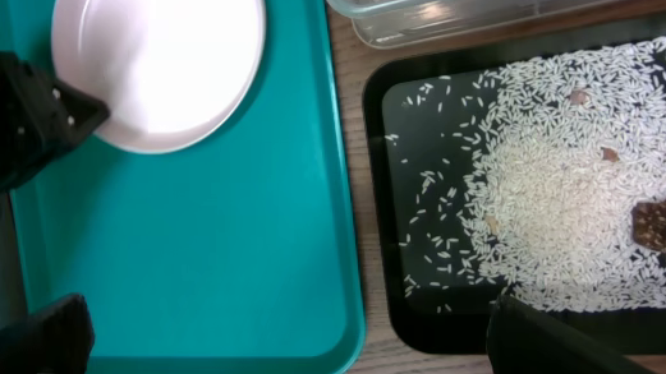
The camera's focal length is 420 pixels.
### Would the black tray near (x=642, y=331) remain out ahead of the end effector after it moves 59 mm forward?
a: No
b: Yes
b: Yes

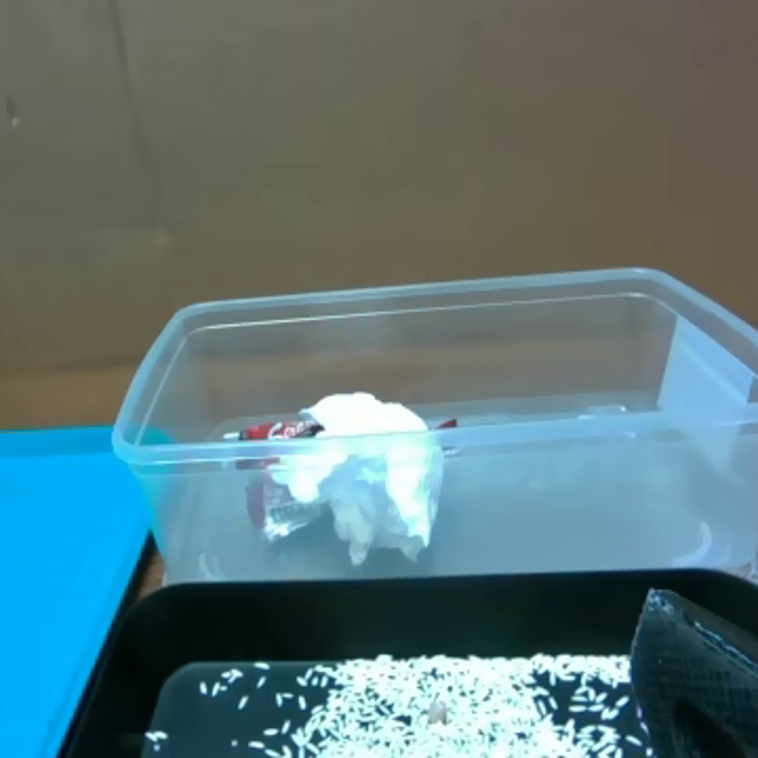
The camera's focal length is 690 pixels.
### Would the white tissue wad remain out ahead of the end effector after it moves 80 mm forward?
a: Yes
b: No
a: Yes

